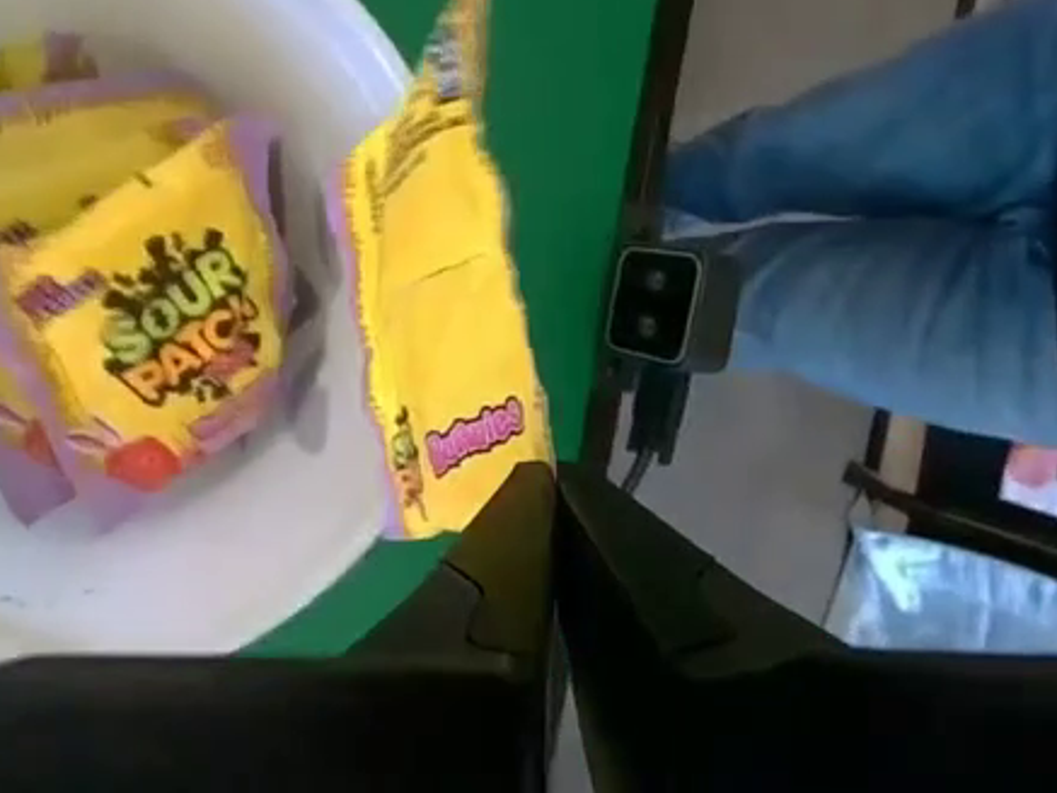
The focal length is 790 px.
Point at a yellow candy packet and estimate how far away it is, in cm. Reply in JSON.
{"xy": [134, 310], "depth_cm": 17.0}
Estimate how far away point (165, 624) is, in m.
0.158
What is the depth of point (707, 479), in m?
1.581
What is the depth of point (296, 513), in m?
0.181
